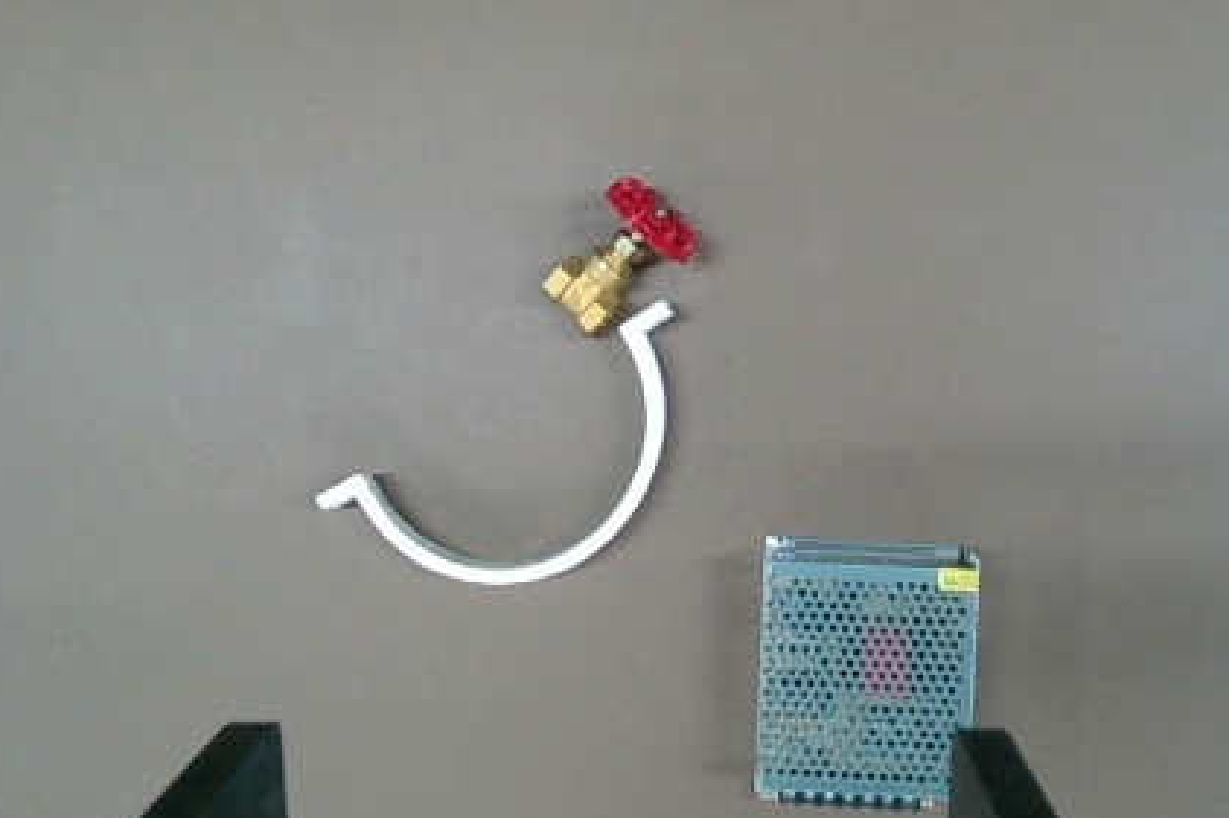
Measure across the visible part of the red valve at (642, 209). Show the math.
Physical span ~ 5.1 cm
Opposite edges: (616, 181), (689, 260)
Apparent span = sqrt((689 - 616)**2 + (260 - 181)**2) = 108 px
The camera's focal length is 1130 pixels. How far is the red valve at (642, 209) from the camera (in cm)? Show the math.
Distance from the camera = focal length * physical span / apparent span = 1130 * 5.1 / 108 = 53.4 cm
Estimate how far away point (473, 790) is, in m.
0.574
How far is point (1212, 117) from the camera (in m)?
0.562
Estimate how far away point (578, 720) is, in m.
0.572
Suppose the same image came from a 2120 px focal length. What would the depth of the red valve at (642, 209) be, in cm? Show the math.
Distance from the camera = focal length * physical span / apparent span = 2120 * 5.1 / 108 = 100.1 cm
